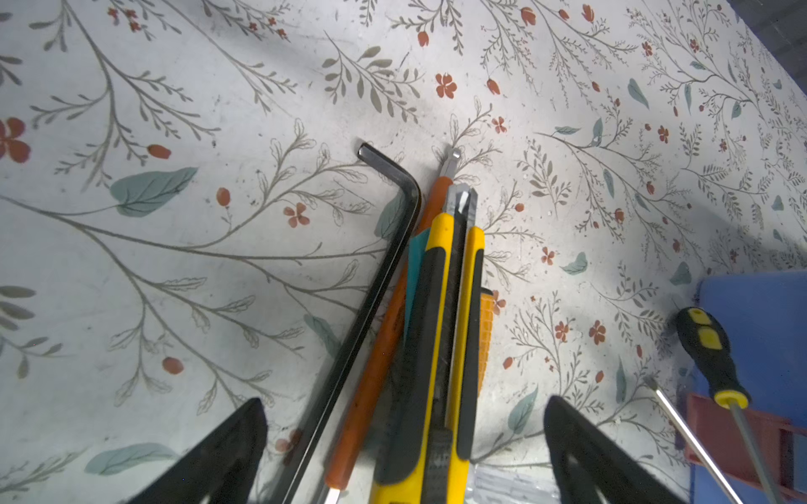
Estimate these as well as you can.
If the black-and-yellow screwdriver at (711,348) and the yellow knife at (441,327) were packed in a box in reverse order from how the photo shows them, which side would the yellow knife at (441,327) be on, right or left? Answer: right
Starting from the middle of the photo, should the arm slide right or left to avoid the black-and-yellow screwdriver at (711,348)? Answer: left
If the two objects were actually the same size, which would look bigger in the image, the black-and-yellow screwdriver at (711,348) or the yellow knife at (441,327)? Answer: the yellow knife
